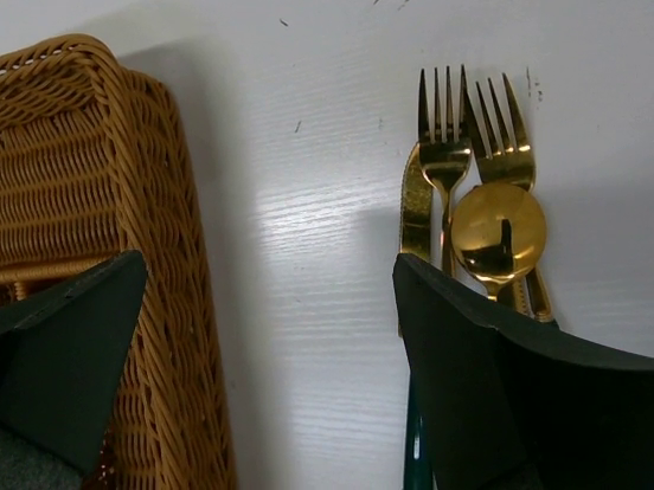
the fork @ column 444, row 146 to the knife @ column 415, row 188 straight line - 1.0 inches
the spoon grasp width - 1.7 inches
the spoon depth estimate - 8.4 inches
